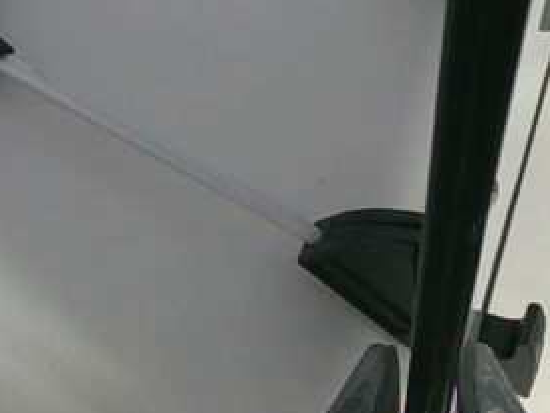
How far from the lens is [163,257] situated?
0.21 meters

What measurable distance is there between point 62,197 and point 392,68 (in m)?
0.12

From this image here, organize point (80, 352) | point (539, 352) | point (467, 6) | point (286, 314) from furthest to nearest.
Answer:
point (539, 352) → point (286, 314) → point (80, 352) → point (467, 6)

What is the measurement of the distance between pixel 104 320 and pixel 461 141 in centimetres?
13.9

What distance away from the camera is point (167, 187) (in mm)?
214

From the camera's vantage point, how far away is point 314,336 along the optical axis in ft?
0.71

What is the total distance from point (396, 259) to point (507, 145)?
9.2 centimetres

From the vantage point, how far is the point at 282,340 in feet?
0.70

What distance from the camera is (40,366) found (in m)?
0.18

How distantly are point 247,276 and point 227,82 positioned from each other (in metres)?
0.06

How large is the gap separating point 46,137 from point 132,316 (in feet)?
0.15

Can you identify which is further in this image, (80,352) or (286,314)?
(286,314)

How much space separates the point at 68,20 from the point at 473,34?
0.18 meters

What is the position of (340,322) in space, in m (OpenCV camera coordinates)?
(0.018, 0.030, 0.223)

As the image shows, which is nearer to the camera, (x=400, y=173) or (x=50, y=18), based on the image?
(x=50, y=18)

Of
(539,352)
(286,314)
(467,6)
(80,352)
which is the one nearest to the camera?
(467,6)

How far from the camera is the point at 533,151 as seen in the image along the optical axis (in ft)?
0.97

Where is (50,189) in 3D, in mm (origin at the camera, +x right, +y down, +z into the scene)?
(-47, -3, 200)

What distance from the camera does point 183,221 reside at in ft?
0.70

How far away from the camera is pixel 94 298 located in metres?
0.19

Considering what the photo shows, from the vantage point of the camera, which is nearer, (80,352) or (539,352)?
(80,352)

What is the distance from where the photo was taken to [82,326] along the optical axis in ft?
0.62

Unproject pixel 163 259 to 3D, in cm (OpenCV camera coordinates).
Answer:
(-2.4, 1.2, 20.6)
